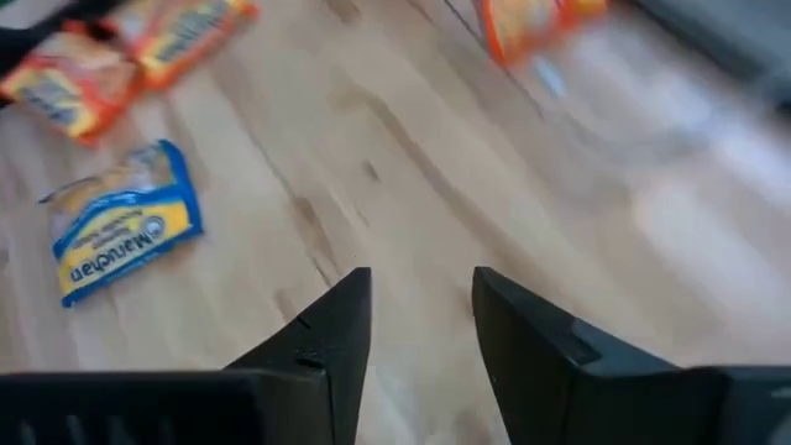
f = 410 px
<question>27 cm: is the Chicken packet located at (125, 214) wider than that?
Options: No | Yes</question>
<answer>No</answer>
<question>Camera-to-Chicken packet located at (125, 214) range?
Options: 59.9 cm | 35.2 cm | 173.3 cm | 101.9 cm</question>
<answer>35.2 cm</answer>
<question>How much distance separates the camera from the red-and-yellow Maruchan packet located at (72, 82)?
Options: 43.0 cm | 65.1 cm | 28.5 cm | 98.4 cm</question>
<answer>43.0 cm</answer>
